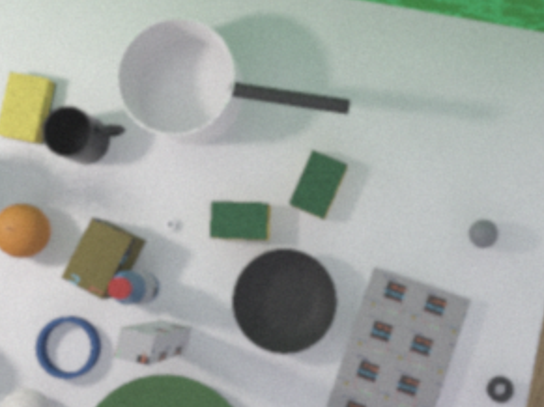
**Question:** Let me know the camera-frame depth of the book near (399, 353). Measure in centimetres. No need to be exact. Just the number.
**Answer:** 115

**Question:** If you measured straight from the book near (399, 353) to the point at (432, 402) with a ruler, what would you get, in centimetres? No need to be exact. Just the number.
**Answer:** 8

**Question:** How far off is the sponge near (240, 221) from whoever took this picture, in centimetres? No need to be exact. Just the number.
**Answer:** 119

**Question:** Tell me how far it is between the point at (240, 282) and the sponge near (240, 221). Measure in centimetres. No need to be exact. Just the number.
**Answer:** 9

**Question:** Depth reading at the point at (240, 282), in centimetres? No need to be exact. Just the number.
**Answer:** 118

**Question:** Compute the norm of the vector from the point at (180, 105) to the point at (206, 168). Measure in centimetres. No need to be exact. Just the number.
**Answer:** 11

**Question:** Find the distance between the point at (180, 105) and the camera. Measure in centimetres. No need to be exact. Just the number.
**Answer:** 125

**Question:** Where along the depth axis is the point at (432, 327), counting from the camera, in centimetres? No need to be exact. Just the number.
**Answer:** 115

